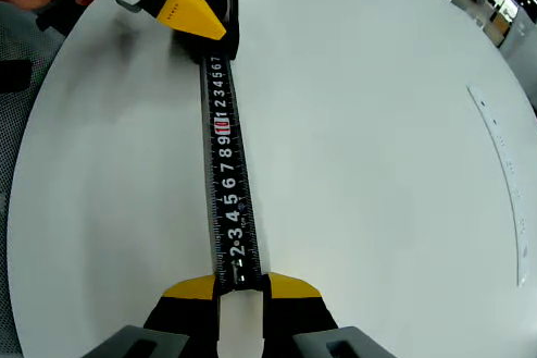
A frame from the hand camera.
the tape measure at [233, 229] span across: 2.2 cm
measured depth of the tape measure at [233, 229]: 11.7 cm
